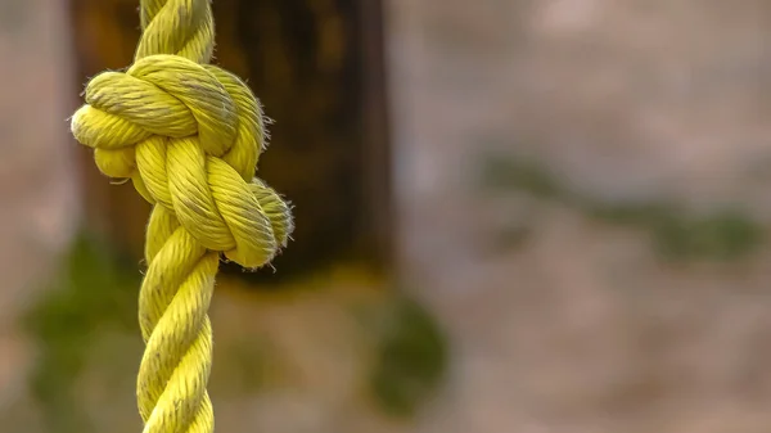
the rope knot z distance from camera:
317mm
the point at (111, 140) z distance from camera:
319mm
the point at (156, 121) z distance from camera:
314mm
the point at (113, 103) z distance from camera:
316mm
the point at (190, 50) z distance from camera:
320mm
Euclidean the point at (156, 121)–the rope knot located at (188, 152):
11mm
